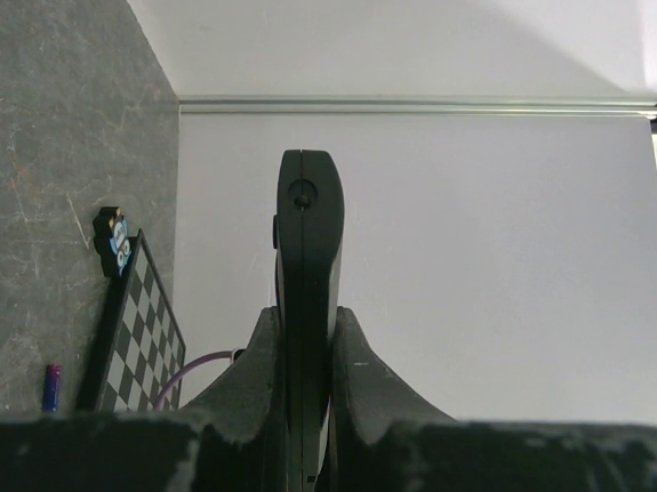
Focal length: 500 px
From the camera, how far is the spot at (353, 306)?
about 34.9 inches
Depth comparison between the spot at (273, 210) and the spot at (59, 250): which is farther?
the spot at (273, 210)
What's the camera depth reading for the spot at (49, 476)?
about 1.4 inches
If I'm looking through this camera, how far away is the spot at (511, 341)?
about 35.3 inches
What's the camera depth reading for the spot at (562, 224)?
about 37.3 inches
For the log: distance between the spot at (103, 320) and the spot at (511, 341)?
about 27.1 inches
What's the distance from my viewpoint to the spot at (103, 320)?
about 21.0 inches
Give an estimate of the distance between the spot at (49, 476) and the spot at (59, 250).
about 18.4 inches
